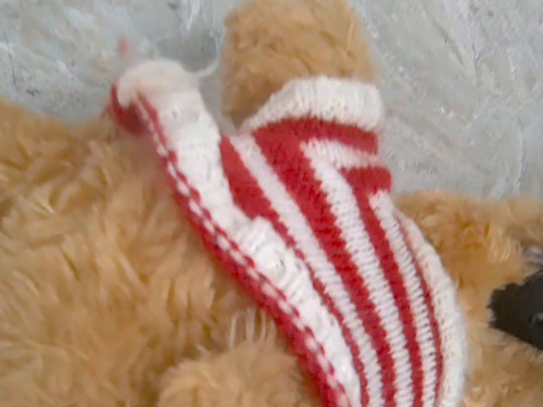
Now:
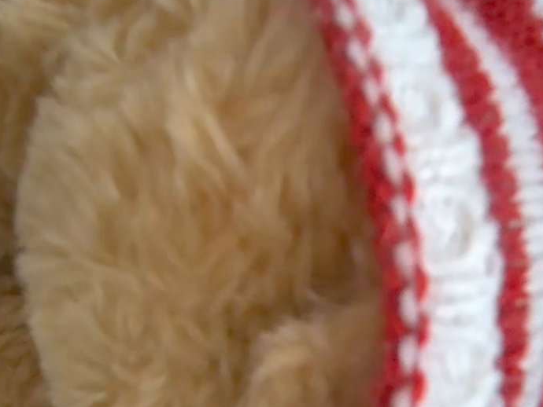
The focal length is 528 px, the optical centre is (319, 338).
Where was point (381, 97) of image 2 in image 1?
moved
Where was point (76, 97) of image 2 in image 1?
moved
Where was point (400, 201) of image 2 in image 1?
moved
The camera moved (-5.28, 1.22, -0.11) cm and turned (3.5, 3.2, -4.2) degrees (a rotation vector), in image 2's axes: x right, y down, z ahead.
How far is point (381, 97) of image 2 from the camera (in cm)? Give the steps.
In image 1: it moved, so can't triangulate
Depth ~ 5.5 cm
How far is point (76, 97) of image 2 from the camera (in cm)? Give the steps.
In image 1: it moved, so can't triangulate
Depth ~ 7.0 cm
